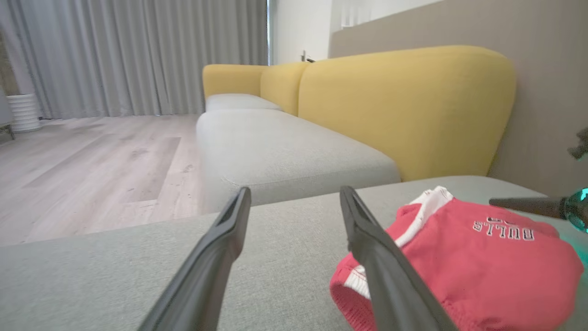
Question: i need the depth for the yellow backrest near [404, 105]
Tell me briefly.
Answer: Roughly 0.73 meters.

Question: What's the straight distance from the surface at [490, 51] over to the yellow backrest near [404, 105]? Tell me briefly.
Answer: 0.27 meters or so.

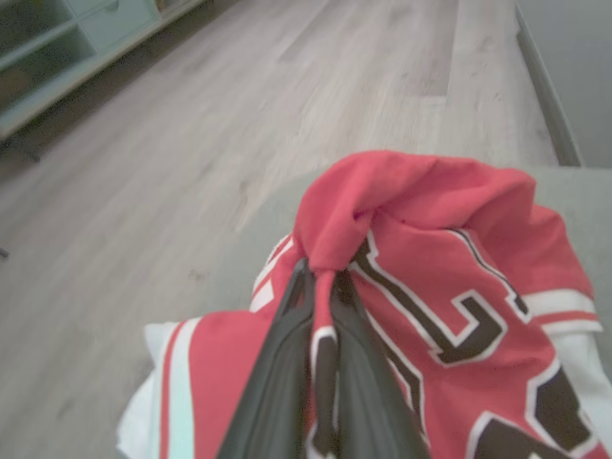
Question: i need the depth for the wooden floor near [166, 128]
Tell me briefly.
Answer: Roughly 1.29 meters.

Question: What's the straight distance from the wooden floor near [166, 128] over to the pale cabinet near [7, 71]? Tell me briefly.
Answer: 0.78 meters or so.

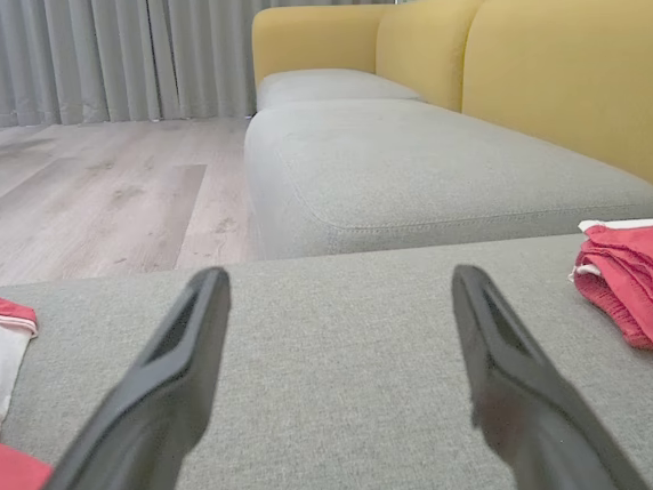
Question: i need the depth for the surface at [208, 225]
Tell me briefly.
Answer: Roughly 1.73 meters.

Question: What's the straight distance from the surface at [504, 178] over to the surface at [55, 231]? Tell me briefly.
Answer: 1.43 meters or so.

